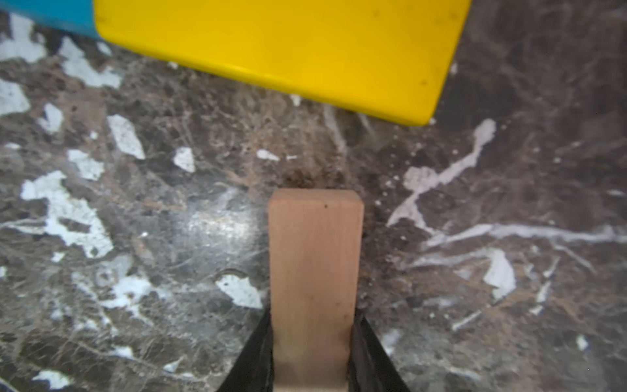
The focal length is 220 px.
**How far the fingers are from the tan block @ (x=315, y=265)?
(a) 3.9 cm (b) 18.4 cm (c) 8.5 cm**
(a)

